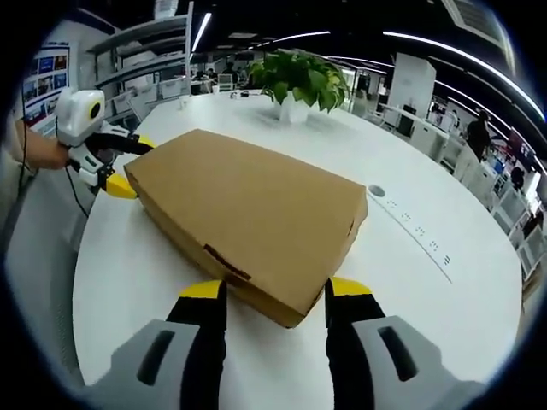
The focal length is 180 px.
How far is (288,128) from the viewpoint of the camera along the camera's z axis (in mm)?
582

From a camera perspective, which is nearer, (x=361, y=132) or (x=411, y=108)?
(x=361, y=132)

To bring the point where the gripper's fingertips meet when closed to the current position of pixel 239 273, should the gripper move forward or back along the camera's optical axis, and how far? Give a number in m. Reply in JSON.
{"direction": "back", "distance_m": 0.026}

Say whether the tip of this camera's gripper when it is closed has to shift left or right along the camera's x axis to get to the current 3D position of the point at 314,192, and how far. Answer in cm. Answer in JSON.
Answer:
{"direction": "right", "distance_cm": 2.4}

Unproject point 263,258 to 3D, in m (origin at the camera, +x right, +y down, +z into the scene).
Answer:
(-0.007, 0.035, 0.109)

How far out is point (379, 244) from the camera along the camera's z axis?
234 mm

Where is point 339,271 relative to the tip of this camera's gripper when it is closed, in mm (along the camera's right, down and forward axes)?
(70, 31, 75)

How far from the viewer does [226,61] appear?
4794 millimetres

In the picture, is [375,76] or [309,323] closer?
[309,323]

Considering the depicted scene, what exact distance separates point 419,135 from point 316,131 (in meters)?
2.641

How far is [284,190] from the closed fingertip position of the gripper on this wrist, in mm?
73

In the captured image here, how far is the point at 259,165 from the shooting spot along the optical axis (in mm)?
190

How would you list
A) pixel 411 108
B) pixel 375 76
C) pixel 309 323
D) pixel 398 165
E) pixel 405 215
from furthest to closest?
pixel 375 76 > pixel 411 108 > pixel 398 165 > pixel 405 215 > pixel 309 323

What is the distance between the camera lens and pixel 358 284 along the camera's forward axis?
0.292 feet

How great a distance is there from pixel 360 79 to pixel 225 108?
5752mm

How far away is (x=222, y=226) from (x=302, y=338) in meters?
0.136

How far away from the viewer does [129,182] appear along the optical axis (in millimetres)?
208

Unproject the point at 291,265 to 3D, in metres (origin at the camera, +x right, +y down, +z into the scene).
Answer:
(0.011, 0.039, 0.106)

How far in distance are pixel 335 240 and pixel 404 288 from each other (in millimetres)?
169

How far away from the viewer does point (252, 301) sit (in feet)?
0.387

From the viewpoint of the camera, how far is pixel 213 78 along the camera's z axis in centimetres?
449.8

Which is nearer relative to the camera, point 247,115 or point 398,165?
point 398,165

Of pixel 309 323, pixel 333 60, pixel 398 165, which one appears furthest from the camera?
pixel 333 60

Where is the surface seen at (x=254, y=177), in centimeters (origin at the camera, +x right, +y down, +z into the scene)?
(-2.0, -2.4, 17.3)

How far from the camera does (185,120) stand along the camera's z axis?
65.6cm

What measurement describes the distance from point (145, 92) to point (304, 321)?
261.9cm

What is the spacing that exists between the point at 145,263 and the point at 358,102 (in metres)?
5.667
